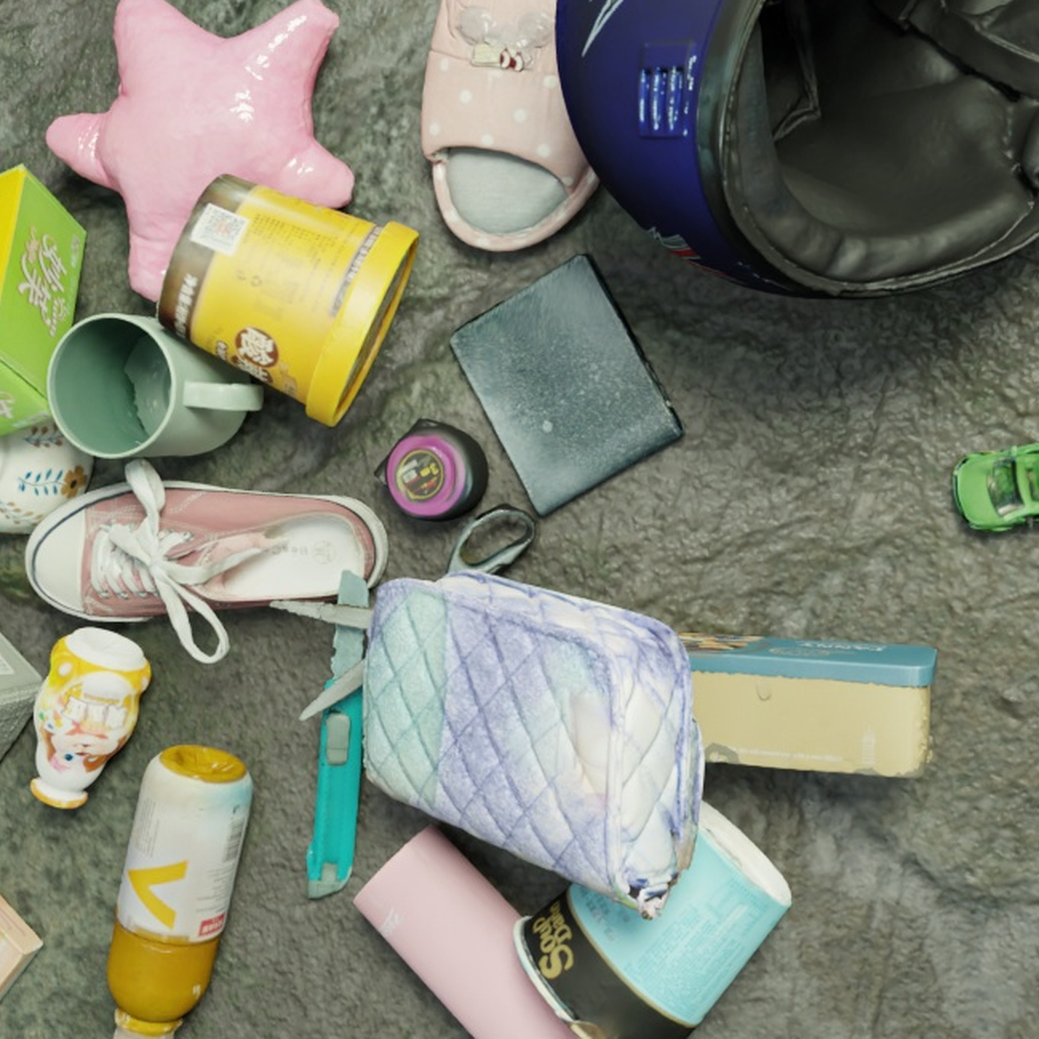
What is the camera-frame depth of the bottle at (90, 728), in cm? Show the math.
Edge pixels: (112, 630), (54, 806)
Actual size across the line of sight ≈ 11.7 cm
Size in the image = √((112 - 54)² + (806 - 630)²) = 185 px
Focal length ≈ 1470 px
Distance from the camera = focal length × actual size / size in the image = 1470 × 11.7 / 185 = 93.0 cm
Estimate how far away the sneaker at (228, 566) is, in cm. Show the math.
Edge pixels: (37, 525), (368, 587)
Actual size across the line of sight ≈ 20.2 cm
Size in the image = √((368 - 37)² + (587 - 525)²) = 337 px
Distance from the camera = focal length × actual size / size in the image = 1470 × 20.2 / 337 = 88.1 cm
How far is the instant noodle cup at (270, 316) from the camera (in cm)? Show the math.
Edge pixels: (174, 248), (387, 335)
Actual size across the line of sight ≈ 12.8 cm
Size in the image = √((387 - 174)² + (335 - 248)²) = 230 px
Distance from the camera = focal length × actual size / size in the image = 1470 × 12.8 / 230 = 81.8 cm
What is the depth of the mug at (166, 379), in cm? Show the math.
Edge pixels: (46, 389), (263, 389)
Actual size across the line of sight ≈ 12.8 cm
Size in the image = 263 - 46 = 217 px
Distance from the camera = focal length × actual size / size in the image = 1470 × 12.8 / 217 = 86.7 cm
